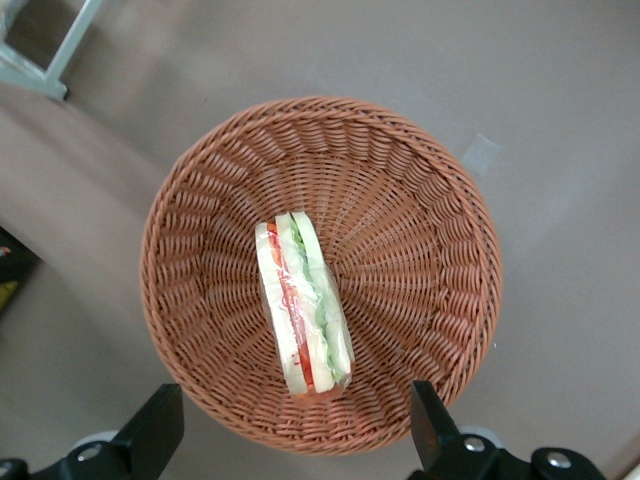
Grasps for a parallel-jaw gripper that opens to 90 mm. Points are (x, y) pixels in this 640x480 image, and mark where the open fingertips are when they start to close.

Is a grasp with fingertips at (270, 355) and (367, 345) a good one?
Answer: Yes

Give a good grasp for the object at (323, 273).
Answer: [[267, 353], [358, 316]]

